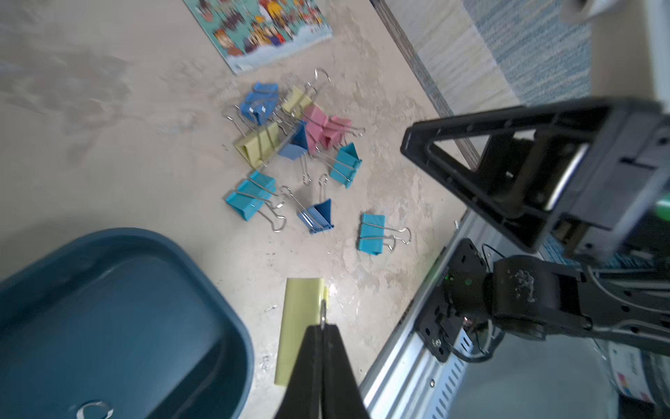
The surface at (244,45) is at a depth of 302 mm.
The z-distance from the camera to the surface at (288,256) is 273 mm.
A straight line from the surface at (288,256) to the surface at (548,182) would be 230 mm long.
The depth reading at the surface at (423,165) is 134 mm.
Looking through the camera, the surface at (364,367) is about 288 mm away.
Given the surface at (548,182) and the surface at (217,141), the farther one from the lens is the surface at (217,141).
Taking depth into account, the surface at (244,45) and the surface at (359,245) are 288 mm apart.
